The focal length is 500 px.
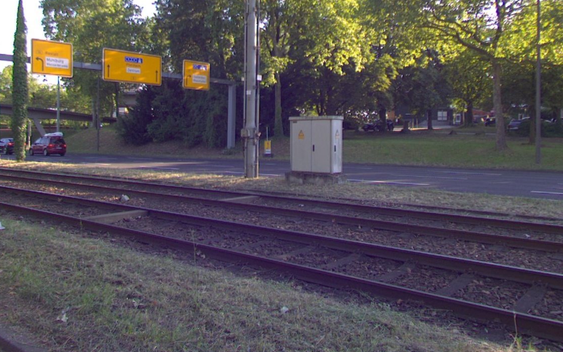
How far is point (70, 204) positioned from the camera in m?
11.1

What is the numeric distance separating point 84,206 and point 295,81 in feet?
131

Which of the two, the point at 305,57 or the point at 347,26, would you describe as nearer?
the point at 347,26

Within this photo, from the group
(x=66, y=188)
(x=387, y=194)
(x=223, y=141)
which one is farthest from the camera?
(x=223, y=141)

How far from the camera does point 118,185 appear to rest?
15.6m

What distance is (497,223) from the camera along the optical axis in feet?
29.2

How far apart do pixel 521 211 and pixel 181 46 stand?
3993cm

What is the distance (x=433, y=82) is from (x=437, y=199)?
5886cm

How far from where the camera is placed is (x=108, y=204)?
33.4 feet

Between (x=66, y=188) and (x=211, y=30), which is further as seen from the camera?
(x=211, y=30)

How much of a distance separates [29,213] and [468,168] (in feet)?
73.7

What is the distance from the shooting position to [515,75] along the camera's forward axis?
39.1 m

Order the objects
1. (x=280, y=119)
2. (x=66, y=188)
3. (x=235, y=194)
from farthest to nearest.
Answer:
(x=280, y=119)
(x=66, y=188)
(x=235, y=194)

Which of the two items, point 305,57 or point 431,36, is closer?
point 431,36

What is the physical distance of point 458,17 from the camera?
29.7 metres

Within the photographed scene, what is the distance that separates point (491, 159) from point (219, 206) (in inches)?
859

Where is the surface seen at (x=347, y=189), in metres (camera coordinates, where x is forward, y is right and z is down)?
(12.47, 1.60, 0.29)

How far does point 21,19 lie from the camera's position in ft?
77.3

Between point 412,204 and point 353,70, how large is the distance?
3412 centimetres

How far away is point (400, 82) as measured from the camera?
5097 cm

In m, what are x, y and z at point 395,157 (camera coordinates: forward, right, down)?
(31.76, 7.07, -1.16)

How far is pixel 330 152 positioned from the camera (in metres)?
13.0

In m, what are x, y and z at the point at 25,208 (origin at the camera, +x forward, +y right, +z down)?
(10.57, -5.56, 0.69)
